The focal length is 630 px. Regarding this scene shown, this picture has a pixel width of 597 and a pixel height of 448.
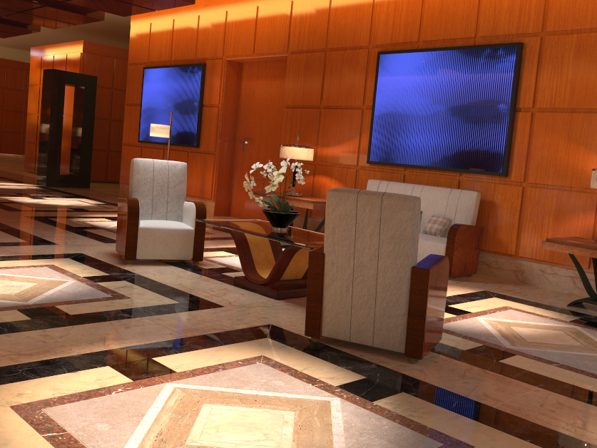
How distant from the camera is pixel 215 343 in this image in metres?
3.69

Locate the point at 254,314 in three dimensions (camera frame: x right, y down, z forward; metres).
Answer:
(-0.31, 0.63, 4.45)

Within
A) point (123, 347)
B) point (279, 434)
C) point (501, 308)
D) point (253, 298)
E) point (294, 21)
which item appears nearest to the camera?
point (279, 434)

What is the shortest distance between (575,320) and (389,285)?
2404 millimetres

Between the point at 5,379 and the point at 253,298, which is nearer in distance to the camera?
the point at 5,379

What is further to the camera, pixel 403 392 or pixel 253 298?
pixel 253 298

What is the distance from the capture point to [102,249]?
21.5 feet

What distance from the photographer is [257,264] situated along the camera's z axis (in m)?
5.40

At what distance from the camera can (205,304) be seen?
15.1ft

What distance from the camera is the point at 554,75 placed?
6.47 m

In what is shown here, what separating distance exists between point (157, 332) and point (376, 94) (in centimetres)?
523

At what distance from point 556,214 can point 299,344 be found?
3.85 meters

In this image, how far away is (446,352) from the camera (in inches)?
154

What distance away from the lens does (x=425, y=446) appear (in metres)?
2.56

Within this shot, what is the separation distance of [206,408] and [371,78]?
627 centimetres

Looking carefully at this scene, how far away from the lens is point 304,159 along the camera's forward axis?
8.25 metres

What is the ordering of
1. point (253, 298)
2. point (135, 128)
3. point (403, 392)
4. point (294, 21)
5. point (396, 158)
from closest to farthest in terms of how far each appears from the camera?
point (403, 392) → point (253, 298) → point (396, 158) → point (294, 21) → point (135, 128)

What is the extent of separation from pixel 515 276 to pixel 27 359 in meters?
5.22

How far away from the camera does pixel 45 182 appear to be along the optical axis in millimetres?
13690

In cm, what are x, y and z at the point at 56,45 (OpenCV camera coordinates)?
(-638, -473, 1686)

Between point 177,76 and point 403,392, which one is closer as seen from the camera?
point 403,392

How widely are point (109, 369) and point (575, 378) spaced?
8.43ft

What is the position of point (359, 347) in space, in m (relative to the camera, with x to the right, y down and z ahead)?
(0.37, 0.75, 3.87)
